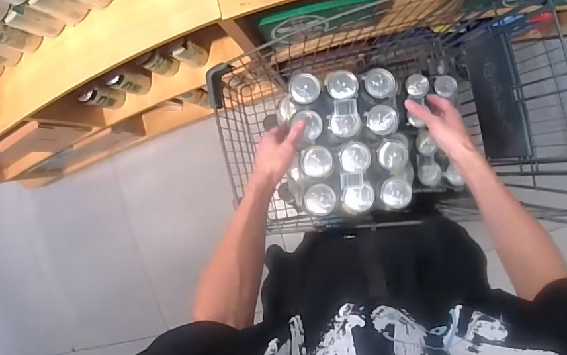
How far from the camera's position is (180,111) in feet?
4.504

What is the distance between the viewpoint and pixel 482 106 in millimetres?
794

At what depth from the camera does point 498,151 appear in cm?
76.0

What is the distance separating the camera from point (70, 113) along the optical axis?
0.949 m

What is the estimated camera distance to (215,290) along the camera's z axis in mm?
441

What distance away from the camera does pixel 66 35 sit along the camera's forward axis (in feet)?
2.370

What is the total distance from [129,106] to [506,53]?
36.85 inches

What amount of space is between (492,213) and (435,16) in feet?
1.693

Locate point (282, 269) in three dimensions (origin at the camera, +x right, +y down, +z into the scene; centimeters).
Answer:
(-0.3, 13.7, 60.3)

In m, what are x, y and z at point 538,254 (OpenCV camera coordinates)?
(0.291, 0.082, 0.394)

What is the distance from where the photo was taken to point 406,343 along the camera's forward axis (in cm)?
32.9

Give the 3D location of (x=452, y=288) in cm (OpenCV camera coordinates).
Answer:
(20.5, 13.3, 44.9)

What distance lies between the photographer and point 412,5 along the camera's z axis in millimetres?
695

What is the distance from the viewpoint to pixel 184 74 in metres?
1.038

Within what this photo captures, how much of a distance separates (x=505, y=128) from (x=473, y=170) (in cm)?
30.8
